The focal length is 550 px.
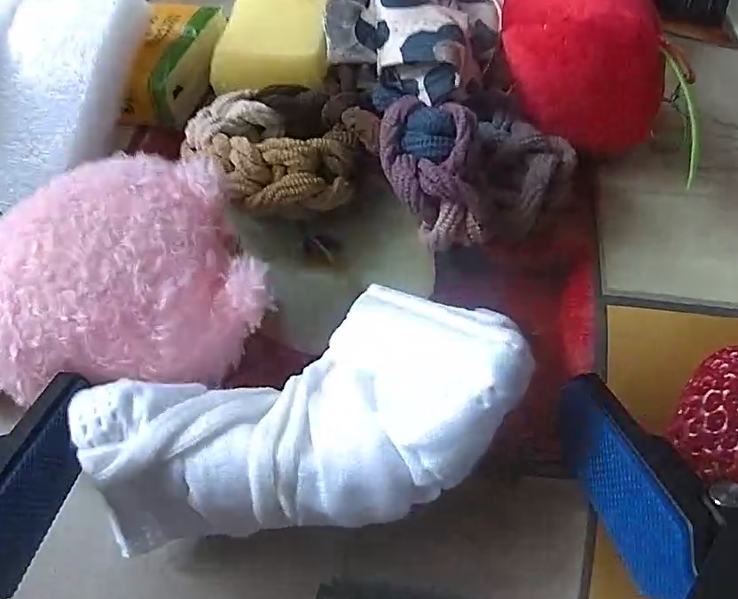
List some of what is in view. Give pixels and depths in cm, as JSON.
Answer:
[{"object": "red plush", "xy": [583, 53], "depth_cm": 12.4}, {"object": "rolled white sock", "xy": [325, 452], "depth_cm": 9.2}, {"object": "pink fluffy ball", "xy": [113, 283], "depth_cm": 10.3}, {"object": "yellow sponge", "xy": [272, 35], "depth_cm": 17.1}, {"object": "leopard scrunchie", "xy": [414, 35], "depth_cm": 14.2}]

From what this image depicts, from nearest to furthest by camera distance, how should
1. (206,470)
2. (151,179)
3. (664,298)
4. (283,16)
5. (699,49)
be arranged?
(206,470) → (151,179) → (664,298) → (283,16) → (699,49)

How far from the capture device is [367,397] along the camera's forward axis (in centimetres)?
9.7

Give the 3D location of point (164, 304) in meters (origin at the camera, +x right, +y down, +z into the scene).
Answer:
(-0.041, 0.002, 0.105)

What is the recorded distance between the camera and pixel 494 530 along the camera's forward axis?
4.43 inches

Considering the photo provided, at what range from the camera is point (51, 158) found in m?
0.146

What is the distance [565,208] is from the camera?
0.520ft

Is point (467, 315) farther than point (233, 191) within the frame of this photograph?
No

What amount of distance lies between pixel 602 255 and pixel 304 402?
0.326ft

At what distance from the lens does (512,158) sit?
0.134m

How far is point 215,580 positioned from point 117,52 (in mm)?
157

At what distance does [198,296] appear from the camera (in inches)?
4.27

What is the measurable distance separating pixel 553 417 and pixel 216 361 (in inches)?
3.11

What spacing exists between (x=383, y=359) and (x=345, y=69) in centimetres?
10.8

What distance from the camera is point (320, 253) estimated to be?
153mm

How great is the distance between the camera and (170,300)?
0.106 m

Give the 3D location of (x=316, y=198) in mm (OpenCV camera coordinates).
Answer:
(-14, -28, 147)

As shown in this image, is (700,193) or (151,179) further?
(700,193)
